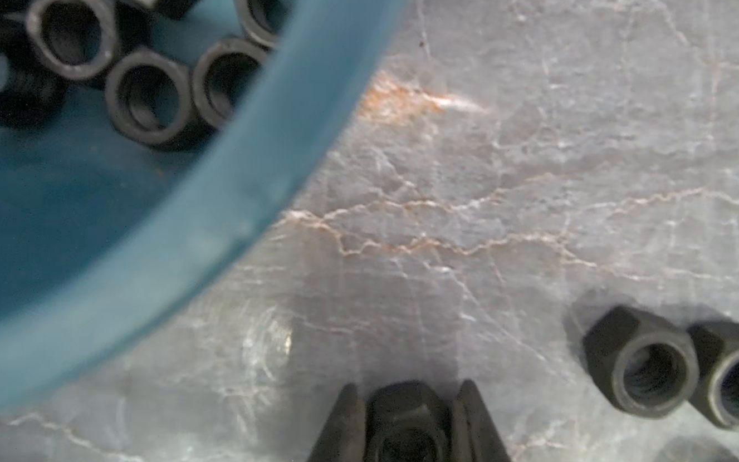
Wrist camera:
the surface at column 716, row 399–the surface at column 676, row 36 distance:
0.080 m
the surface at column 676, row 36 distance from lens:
0.077 m
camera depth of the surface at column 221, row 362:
0.099 m
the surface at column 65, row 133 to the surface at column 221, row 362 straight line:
0.060 m
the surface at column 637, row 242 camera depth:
0.087 m
